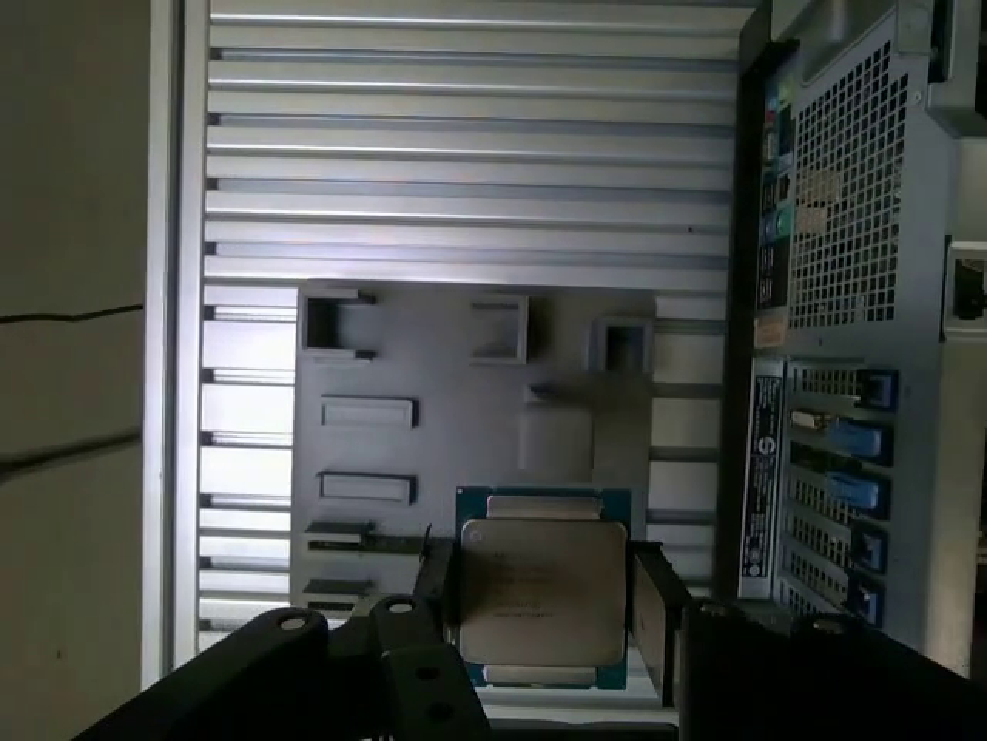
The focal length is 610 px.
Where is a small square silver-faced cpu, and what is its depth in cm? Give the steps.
Pixel: (543, 585)
Edge pixels: (541, 667), (544, 520)
Apparent size = √((544 - 541)² + (667 - 520)²) = 147 px
Physical size ≈ 3.8 cm
Depth = focal length × physical size / apparent size = 610 × 3.8 / 147 = 15.8 cm
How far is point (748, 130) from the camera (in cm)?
35.1
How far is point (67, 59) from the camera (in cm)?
116.7
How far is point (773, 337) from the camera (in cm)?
32.9
